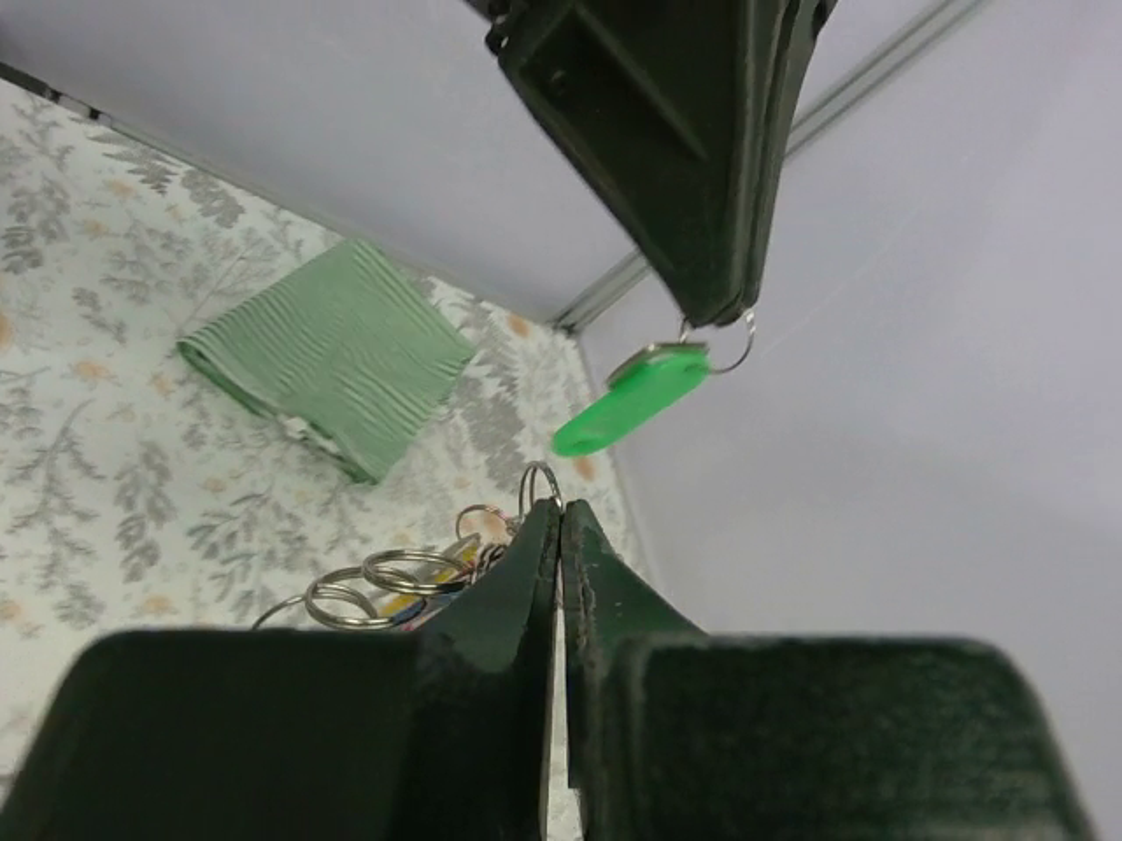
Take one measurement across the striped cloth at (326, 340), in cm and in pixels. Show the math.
Actual span ≈ 18.6 cm
Edges: (264, 292), (426, 417)
Apparent span = sqrt((426 - 264)^2 + (417 - 292)^2) = 205 px
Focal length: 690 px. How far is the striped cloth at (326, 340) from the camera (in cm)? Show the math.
Depth = focal length * actual span / apparent span = 690 * 18.6 / 205 = 62.6 cm
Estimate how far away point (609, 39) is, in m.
0.160
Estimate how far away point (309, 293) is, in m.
0.659
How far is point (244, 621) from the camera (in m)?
0.470
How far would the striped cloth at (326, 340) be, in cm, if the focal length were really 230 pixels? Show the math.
Depth = focal length * actual span / apparent span = 230 * 18.6 / 205 = 20.9 cm
